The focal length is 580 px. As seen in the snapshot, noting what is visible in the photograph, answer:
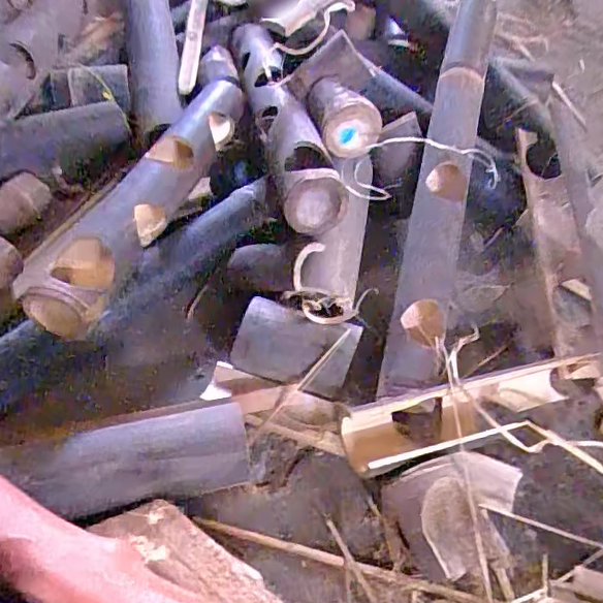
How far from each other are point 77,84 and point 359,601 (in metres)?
0.88

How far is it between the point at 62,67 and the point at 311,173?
556 millimetres

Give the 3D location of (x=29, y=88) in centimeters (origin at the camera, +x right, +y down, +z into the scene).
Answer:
(-40.5, -31.7, 85.8)

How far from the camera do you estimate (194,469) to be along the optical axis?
0.53 meters

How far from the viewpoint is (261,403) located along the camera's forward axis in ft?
2.05

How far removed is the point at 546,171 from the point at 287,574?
1.864 feet

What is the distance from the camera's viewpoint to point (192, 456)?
0.53 m

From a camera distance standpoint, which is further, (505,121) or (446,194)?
(505,121)

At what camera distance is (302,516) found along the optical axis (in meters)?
0.58

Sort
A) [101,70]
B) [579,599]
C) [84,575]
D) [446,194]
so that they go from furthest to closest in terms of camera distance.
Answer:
1. [101,70]
2. [446,194]
3. [579,599]
4. [84,575]

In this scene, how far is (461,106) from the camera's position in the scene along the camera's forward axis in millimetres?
802

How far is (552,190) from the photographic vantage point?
737 mm

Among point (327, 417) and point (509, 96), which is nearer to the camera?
point (327, 417)

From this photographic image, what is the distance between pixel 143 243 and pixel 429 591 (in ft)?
1.61

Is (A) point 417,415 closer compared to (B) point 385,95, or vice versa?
(A) point 417,415

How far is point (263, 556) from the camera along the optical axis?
556 millimetres

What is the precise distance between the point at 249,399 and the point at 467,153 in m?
0.40

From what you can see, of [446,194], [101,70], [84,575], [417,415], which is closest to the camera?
[84,575]

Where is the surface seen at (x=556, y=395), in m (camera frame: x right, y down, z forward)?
(0.294, 0.109, 0.668)

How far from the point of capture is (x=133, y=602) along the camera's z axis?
28.5 cm

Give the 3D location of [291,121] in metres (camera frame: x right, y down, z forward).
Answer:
(-0.013, -0.232, 0.745)

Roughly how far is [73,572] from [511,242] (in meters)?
0.64

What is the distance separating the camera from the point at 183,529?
51.5 centimetres
